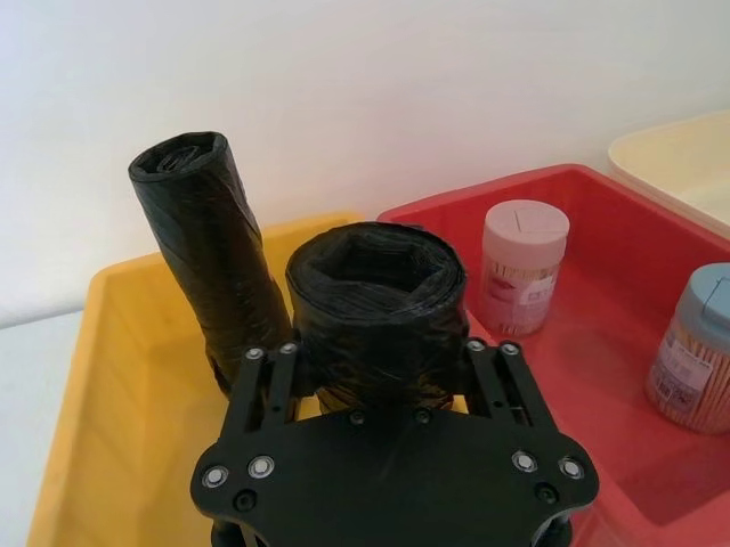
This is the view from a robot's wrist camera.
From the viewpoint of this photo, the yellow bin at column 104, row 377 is 24 centimeters away.
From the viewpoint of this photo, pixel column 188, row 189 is 18 centimeters away.
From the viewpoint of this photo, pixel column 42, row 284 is 33 centimeters away.
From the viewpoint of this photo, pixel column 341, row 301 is 13 centimeters away.
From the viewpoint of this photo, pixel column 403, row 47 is 32 centimeters away.
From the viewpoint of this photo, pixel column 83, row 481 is 19 centimeters away.
